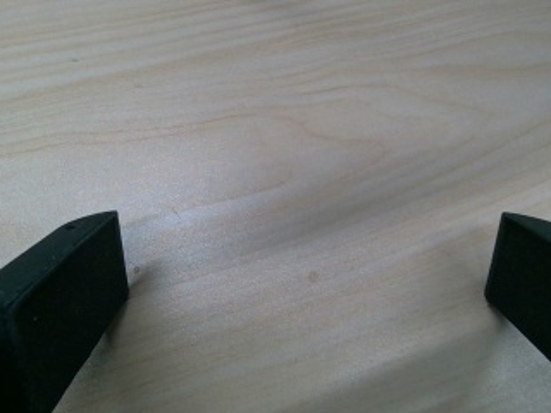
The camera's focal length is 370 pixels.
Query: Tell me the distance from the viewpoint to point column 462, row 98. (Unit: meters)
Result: 0.190 meters
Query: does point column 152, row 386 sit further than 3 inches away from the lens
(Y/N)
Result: Y
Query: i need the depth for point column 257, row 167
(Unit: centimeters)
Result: 16.6 centimeters
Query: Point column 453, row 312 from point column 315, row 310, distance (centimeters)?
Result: 5.1 centimeters
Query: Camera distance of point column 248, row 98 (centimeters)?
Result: 18.6 centimeters
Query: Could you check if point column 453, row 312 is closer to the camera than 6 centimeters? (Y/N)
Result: N
